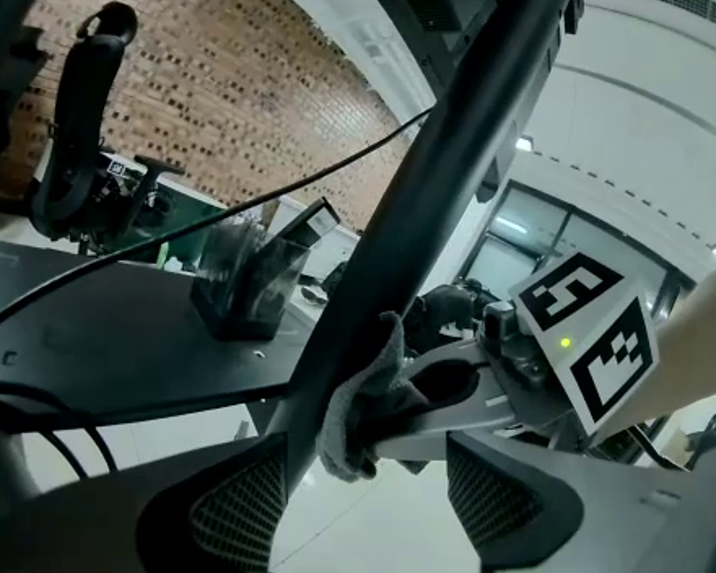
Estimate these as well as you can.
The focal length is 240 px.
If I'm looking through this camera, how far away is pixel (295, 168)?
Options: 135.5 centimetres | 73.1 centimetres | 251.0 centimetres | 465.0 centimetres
251.0 centimetres

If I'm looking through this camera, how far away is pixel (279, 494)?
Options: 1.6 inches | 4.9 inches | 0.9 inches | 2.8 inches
2.8 inches

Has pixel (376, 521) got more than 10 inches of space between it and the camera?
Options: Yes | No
Yes

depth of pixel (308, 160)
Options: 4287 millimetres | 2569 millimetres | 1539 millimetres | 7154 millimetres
2569 millimetres

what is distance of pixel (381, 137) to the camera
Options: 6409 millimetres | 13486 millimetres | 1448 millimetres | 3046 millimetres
3046 millimetres

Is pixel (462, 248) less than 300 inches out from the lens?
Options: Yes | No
Yes

